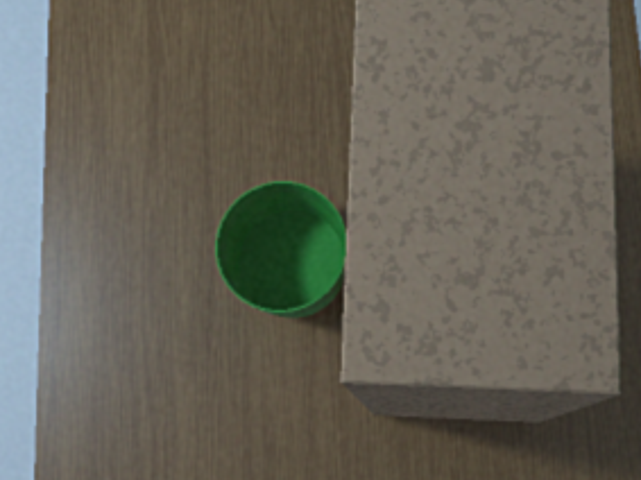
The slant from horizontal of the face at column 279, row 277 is 0°.
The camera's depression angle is 78°.
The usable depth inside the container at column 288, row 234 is 4.9cm.
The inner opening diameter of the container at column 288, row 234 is 6.4cm.
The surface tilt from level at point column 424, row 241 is 0°.
